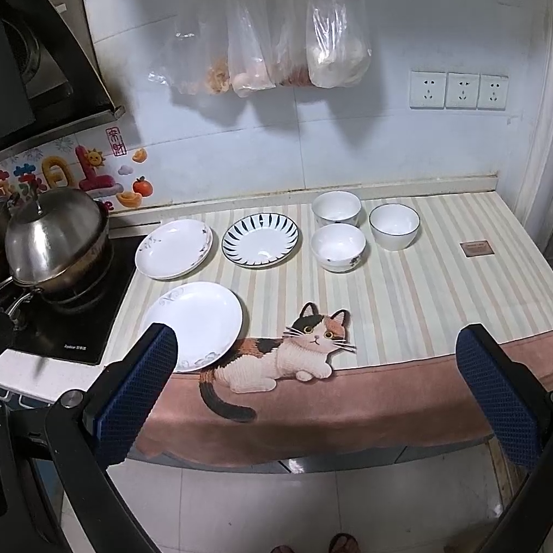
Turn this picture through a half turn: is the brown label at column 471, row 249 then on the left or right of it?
Left
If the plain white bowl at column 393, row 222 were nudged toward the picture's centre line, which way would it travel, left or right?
Left
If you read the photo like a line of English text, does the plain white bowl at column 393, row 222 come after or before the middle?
After
